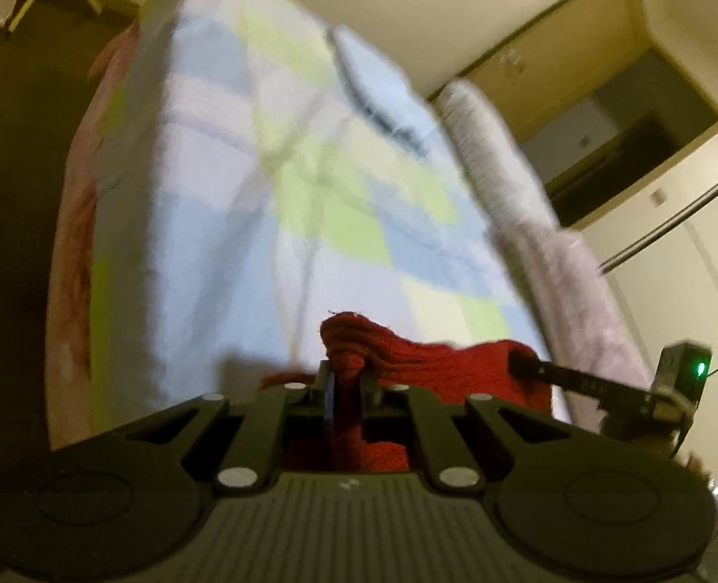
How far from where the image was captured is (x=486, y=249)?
0.696m

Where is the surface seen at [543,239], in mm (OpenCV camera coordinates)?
(393, -108, 734)

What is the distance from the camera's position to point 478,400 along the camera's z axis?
9.1 cm

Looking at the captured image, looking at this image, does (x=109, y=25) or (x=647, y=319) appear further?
(x=647, y=319)

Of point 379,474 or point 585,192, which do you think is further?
point 585,192

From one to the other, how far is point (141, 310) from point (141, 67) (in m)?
0.259

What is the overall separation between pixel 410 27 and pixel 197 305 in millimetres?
1876

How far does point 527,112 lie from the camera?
2.115 m

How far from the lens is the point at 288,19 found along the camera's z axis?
0.503 m

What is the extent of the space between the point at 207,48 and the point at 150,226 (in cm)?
22.2

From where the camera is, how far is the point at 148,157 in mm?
208

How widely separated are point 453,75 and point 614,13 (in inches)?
45.74

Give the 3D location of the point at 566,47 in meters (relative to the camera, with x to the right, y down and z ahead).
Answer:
(1.229, -1.406, 1.624)

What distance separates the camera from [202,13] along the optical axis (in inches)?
11.90

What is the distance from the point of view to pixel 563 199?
3048 millimetres

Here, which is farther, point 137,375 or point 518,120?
point 518,120

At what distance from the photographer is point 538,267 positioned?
73.2cm

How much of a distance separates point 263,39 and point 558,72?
7.236ft

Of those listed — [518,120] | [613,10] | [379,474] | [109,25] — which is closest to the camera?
[379,474]

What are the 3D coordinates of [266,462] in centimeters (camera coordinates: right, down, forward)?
(-1.7, 3.3, 6.5)

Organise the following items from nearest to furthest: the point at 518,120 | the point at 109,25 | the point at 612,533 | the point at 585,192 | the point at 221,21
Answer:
1. the point at 612,533
2. the point at 221,21
3. the point at 109,25
4. the point at 518,120
5. the point at 585,192

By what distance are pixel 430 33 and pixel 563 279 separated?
152.5 centimetres

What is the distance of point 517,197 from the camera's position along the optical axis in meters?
0.851
